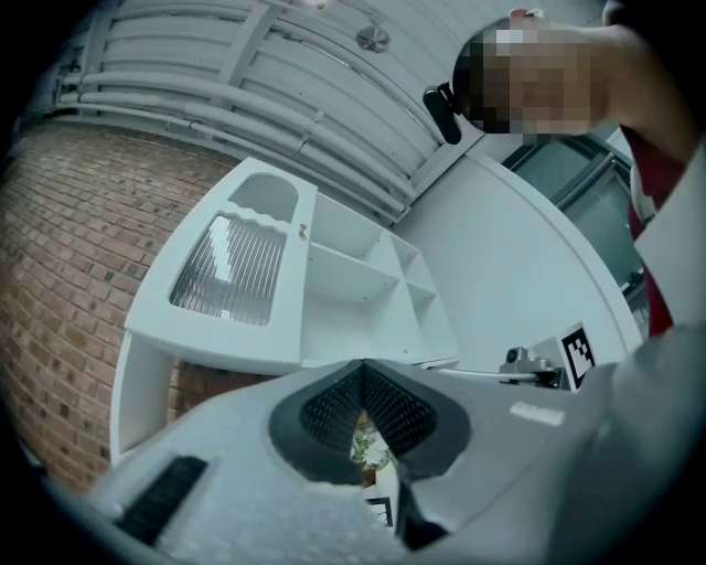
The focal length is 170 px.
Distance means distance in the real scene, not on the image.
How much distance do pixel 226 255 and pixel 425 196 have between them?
1725 mm

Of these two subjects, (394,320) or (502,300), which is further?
(502,300)

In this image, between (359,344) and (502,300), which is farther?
(502,300)

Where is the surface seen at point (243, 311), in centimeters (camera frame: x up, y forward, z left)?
(-5.7, 26.6, 20.4)

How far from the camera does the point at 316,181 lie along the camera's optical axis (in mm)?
1172

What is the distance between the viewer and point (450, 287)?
1.107 meters

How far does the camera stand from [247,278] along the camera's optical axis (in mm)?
300

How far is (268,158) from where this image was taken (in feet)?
3.132

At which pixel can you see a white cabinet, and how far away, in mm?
(363, 276), 615 mm

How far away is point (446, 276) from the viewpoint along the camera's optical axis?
1157 millimetres

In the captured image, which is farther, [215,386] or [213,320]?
[215,386]

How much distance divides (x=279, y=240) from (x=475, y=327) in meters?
1.144

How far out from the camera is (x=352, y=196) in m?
1.287

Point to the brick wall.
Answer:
(66, 255)

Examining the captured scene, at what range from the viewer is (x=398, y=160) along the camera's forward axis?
1382 mm

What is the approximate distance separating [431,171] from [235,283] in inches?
67.52

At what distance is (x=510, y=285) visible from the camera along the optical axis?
776 mm

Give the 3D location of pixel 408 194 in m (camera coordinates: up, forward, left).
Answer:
(0.723, 1.279, -0.446)

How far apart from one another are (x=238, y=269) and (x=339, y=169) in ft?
3.604
